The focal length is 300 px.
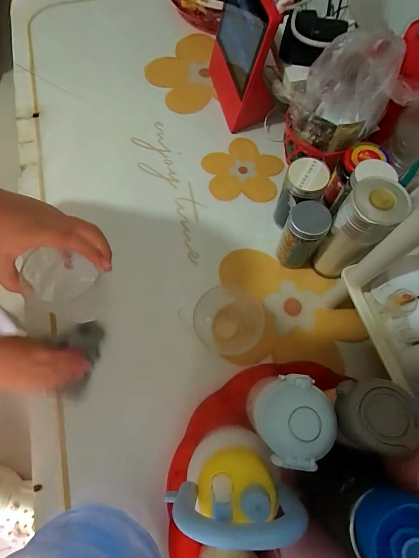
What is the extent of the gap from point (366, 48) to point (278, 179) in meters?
0.232

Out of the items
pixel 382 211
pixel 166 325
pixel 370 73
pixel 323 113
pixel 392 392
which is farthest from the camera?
pixel 166 325

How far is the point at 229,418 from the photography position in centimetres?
42.5

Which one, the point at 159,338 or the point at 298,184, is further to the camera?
the point at 159,338

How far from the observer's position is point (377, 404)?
10.41 inches

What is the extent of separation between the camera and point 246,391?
43.5 centimetres

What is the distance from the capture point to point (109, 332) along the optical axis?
23.50 inches

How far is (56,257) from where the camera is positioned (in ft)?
1.146

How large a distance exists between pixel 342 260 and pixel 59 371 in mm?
464

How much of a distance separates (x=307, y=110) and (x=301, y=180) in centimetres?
14.6

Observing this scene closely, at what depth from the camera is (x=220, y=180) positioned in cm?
60.3

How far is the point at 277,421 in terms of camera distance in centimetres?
28.1

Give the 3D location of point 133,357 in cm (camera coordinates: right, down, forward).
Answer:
(-15.3, 15.7, 60.3)

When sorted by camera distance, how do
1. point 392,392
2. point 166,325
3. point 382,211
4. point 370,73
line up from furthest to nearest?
point 166,325 → point 370,73 → point 382,211 → point 392,392

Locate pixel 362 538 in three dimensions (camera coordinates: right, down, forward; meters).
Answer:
(0.114, 0.194, 0.225)

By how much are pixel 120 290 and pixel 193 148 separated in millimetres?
330

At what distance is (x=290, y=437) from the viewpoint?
271 mm

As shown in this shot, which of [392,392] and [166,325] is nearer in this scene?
[392,392]

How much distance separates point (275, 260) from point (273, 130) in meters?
0.295

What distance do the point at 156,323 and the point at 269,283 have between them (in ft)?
0.777

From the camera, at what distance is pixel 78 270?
15.10 inches

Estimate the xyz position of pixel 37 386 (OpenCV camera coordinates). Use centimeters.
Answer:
(-25.6, 15.9, 44.7)
